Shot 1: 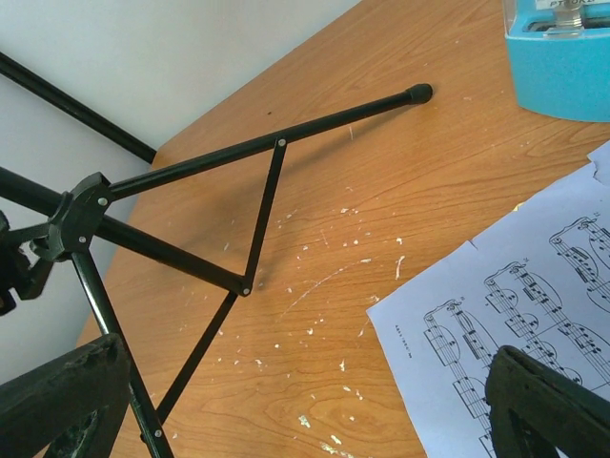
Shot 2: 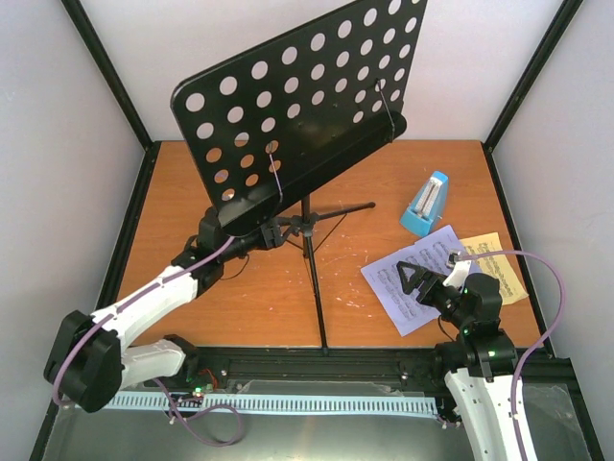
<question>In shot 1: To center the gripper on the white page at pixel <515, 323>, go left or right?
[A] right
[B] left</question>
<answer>A</answer>
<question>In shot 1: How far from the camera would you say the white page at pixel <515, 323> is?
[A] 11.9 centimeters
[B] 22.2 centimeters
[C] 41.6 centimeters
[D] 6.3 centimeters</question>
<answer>B</answer>
